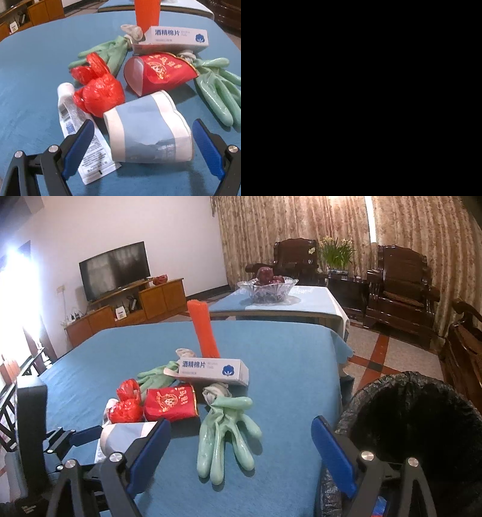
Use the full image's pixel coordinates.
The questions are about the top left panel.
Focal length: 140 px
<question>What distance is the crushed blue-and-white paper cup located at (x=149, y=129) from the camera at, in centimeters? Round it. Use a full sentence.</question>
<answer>The camera sees the crushed blue-and-white paper cup located at (x=149, y=129) at a depth of 11 centimeters.</answer>
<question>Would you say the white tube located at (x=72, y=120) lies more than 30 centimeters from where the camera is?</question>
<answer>No</answer>
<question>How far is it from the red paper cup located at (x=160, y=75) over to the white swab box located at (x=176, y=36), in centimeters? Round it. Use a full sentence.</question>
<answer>The segment joining the red paper cup located at (x=160, y=75) and the white swab box located at (x=176, y=36) has a length of 8 centimeters.</answer>
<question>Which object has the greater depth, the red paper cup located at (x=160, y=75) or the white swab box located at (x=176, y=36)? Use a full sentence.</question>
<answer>In terms of distance to the camera, between the red paper cup located at (x=160, y=75) and the white swab box located at (x=176, y=36) the larger belongs to the white swab box.</answer>
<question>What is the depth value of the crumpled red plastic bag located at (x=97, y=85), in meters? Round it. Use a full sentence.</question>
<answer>The camera is separated from the crumpled red plastic bag located at (x=97, y=85) by 0.15 meters.</answer>
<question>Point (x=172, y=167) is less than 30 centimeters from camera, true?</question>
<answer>Yes</answer>
